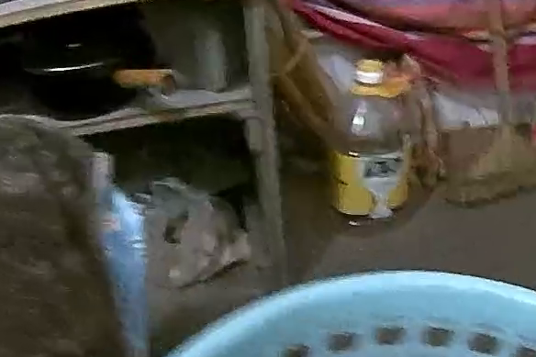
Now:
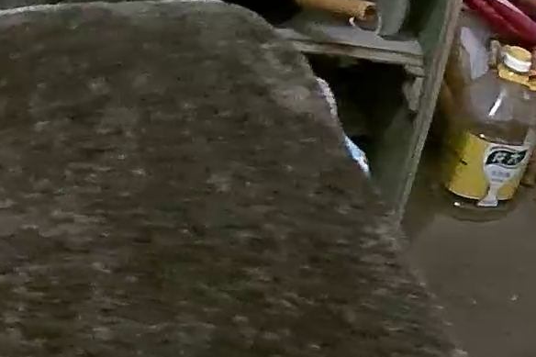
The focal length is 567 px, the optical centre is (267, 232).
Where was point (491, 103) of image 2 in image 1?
[350, 121]
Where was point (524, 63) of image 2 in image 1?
[375, 74]
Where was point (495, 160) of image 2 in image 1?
[373, 172]
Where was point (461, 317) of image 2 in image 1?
hidden
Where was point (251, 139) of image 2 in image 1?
out of view
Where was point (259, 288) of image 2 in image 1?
out of view
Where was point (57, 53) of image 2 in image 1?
out of view
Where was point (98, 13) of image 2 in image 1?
out of view
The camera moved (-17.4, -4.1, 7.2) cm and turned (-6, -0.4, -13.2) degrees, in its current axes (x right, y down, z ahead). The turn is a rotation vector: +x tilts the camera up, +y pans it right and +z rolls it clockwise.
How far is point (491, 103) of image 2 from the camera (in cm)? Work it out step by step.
In image 1: (350, 121)
Lens distortion: too large to triangulate
Depth ≈ 94.2 cm
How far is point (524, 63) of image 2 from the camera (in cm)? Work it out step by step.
In image 1: (375, 74)
Lens distortion: too large to triangulate
Depth ≈ 88.9 cm
